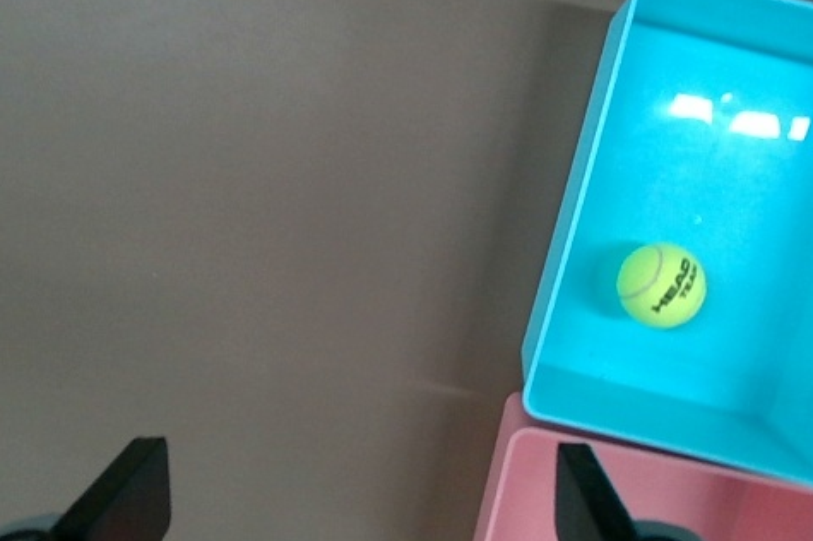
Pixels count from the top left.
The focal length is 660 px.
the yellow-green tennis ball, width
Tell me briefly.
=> roughly 0.065 m
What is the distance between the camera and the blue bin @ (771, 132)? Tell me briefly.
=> 0.542 m.
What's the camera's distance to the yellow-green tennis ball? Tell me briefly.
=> Around 0.491 m.
